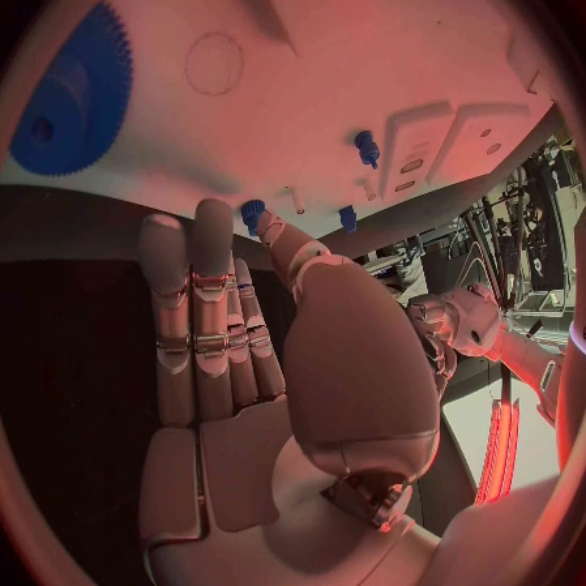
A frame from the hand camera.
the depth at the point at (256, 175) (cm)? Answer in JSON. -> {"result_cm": 11.1}
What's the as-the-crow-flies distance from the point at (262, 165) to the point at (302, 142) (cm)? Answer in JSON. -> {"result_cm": 2.8}
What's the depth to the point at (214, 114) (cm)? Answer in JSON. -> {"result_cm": 6.0}
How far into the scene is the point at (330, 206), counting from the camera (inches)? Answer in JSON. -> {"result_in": 7.5}
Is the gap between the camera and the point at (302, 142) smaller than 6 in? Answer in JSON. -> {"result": true}
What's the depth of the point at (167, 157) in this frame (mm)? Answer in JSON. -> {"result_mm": 68}
